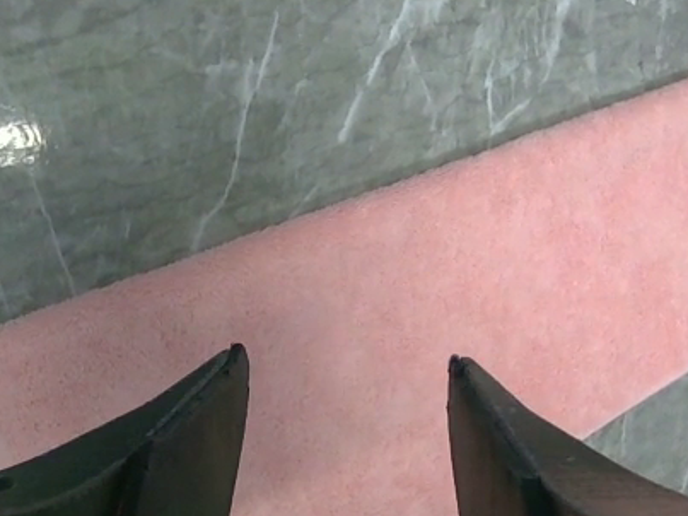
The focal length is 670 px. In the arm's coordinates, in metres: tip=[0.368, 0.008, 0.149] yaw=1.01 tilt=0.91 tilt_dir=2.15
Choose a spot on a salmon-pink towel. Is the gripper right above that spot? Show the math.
Salmon-pink towel: pixel (593, 255)
Spot straight below the gripper: (201, 308)
Error right in the picture ≈ 0.207 m
Error up in the picture ≈ 0.020 m
Picture right, in the arm's axes = (cos(yaw), sin(yaw)) = (cos(1.01), sin(1.01)) = (0.532, 0.847)
Picture up, in the arm's axes = (-sin(yaw), cos(yaw)) = (-0.847, 0.532)
Move = error right * picture right + error up * picture up = 0.207 * (0.532, 0.847) + 0.020 * (-0.847, 0.532) = (0.093, 0.186) m
Goal = tip + move = (0.368, 0.008) + (0.093, 0.186) = (0.461, 0.194) m
Length of the move = sqrt(0.093^2 + 0.186^2) = 0.208 m
Lined up (within 0.02 m)? 0.208 >= 0.02, so no
